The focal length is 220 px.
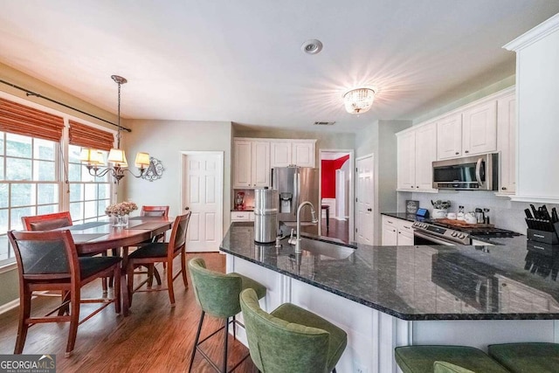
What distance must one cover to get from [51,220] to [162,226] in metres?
1.12

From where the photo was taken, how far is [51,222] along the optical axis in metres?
2.37

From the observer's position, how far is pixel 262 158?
188 inches

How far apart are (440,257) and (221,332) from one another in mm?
1899

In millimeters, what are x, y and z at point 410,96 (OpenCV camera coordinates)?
(1811, -1247, 3027)

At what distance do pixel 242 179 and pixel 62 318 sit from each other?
3391 millimetres

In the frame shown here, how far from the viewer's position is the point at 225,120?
14.1 ft

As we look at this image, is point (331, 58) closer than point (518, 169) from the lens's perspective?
No

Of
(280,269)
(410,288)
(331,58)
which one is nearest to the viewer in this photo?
(410,288)

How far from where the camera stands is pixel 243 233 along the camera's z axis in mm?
2055

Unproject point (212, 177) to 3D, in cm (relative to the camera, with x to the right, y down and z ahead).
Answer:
(-135, -18, 441)

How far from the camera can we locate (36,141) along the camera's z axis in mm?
2693

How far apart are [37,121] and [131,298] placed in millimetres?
2380

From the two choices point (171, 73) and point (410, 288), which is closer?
point (410, 288)

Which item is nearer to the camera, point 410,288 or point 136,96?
point 410,288

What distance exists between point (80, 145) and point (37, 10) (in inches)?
85.9

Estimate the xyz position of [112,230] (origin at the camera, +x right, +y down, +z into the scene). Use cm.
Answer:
(-184, 48, 240)

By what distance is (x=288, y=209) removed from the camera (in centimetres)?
451

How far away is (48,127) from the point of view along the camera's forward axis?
2.75 m

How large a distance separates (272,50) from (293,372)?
2325 millimetres

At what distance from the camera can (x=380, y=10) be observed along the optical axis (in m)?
1.56

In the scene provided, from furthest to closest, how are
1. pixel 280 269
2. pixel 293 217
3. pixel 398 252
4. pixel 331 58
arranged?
pixel 293 217 > pixel 331 58 > pixel 398 252 > pixel 280 269

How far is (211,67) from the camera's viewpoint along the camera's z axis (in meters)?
2.35
